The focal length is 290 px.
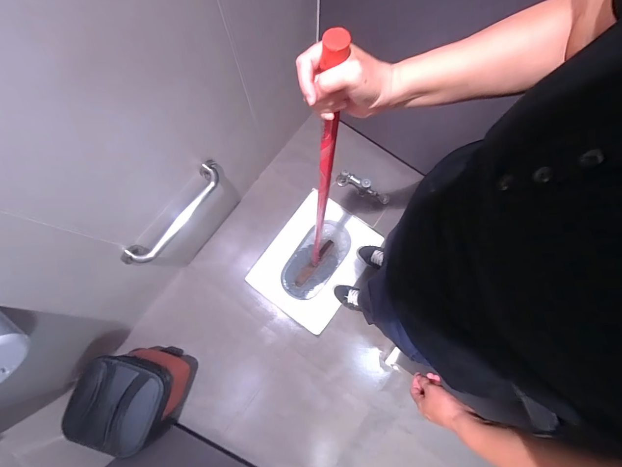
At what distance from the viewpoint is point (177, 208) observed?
3.329ft

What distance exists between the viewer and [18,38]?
0.539 meters

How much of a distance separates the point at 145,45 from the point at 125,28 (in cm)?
5.7

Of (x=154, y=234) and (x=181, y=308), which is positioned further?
(x=181, y=308)

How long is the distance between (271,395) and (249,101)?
3.757 ft

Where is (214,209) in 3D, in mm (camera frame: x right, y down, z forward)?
(-422, -104, 1251)

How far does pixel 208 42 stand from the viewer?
805 mm

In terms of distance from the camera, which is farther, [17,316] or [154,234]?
[154,234]

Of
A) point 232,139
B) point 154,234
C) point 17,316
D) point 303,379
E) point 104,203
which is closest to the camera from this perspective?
point 17,316

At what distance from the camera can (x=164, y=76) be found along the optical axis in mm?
792

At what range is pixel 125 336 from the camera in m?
1.210

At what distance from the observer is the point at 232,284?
1.315 m

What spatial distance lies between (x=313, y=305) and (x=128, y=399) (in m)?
0.723

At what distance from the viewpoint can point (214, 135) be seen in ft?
3.297

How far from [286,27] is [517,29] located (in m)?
0.905

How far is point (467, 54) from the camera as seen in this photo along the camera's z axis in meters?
0.316

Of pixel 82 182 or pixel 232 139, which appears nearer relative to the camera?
pixel 82 182

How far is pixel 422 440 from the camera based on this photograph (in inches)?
52.55

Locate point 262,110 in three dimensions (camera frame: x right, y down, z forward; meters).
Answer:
(-0.185, -0.471, 1.101)

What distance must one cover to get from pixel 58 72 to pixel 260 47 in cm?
56.7

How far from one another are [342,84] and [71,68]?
0.686 meters

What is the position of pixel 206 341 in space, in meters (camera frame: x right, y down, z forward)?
(-0.451, 0.468, 1.244)

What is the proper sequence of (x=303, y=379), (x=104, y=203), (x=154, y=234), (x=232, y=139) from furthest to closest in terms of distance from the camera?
(x=303, y=379) → (x=232, y=139) → (x=154, y=234) → (x=104, y=203)
